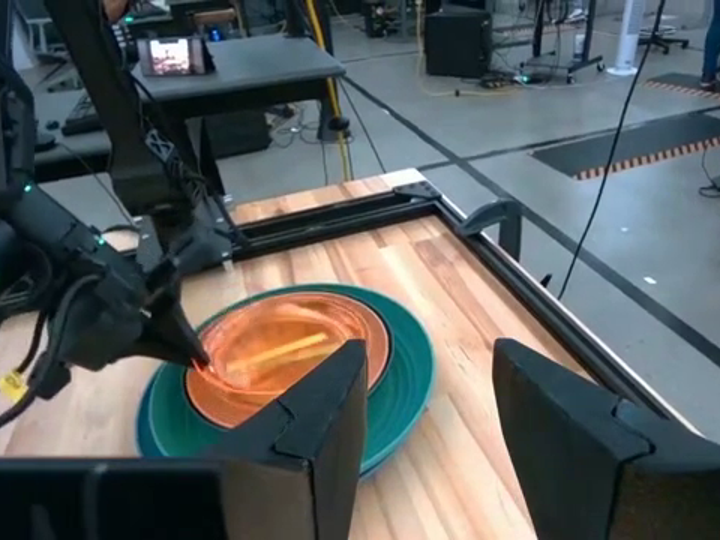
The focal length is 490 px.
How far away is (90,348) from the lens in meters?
0.34

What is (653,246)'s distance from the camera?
1948 mm

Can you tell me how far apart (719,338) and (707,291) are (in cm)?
26.2

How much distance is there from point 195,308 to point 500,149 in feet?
8.71

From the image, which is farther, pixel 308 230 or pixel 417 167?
pixel 417 167

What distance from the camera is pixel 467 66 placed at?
4.10 metres

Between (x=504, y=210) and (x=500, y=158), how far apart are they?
2325mm

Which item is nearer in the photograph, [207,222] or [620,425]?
[620,425]

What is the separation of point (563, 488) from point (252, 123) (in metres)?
3.37

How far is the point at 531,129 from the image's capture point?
10.264ft

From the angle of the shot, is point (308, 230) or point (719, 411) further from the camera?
point (719, 411)

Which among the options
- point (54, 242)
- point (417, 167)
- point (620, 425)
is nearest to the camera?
point (620, 425)

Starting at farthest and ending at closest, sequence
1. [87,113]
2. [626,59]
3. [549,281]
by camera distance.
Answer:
[626,59]
[549,281]
[87,113]

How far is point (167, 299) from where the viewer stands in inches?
15.81

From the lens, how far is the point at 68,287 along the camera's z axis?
0.35 m

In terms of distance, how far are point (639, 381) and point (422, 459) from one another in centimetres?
20.6

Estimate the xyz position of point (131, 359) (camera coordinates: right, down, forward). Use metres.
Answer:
(-0.242, 0.095, 0.528)

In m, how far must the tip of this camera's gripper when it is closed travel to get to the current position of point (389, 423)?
0.30

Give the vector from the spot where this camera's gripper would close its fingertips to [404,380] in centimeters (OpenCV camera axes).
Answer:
(2.1, 7.7, 31.1)

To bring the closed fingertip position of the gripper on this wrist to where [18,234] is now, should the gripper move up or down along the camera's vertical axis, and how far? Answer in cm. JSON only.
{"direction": "up", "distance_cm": 4.2}

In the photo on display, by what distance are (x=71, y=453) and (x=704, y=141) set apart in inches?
132.41

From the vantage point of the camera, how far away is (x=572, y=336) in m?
0.47

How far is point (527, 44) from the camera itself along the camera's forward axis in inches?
173.44

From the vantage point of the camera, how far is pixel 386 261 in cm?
63.3

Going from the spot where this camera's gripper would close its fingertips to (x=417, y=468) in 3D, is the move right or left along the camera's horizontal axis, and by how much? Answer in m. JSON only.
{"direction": "right", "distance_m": 0.029}

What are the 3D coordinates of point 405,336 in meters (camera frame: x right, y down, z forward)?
(0.045, 0.064, 0.462)

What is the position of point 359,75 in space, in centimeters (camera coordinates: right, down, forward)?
(0.0, -185.8, 463.5)
